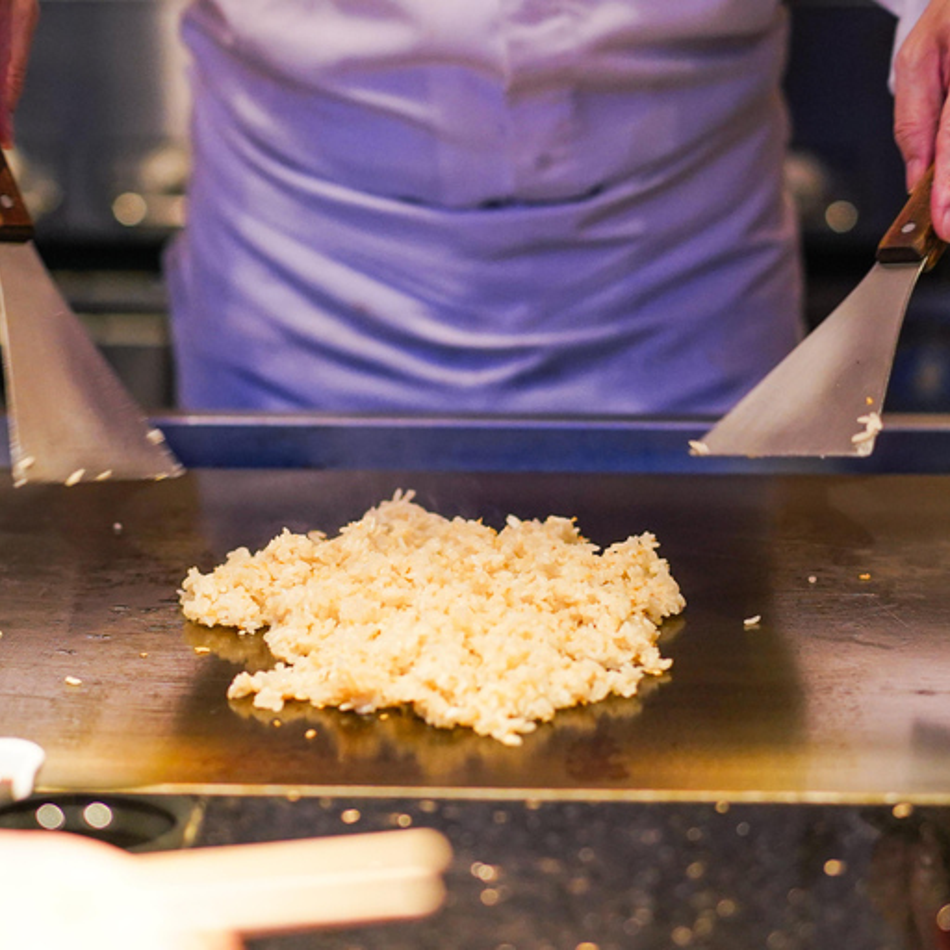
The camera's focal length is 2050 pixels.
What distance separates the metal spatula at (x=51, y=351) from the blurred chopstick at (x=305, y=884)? About 13.8 inches, straight-line.
